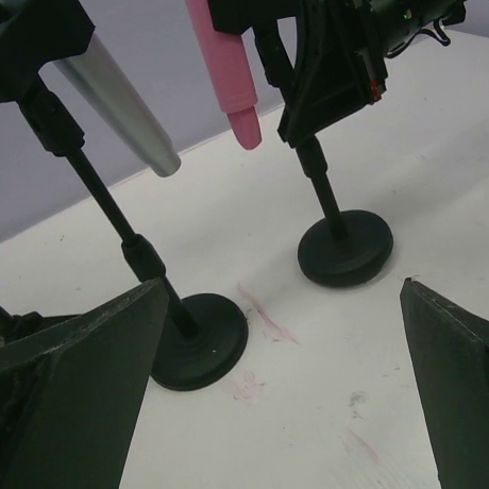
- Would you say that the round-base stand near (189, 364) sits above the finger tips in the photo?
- No.
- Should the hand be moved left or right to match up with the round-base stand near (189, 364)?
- Hmm, left.
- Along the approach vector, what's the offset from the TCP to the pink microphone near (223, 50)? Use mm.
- 223 mm.
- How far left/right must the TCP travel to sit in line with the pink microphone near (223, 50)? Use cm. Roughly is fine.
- Estimate: 5 cm left.
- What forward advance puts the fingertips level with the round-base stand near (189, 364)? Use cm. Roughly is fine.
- 8 cm forward.
